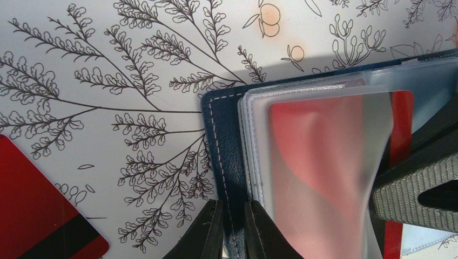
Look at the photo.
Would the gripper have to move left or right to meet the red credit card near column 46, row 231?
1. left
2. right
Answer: 1
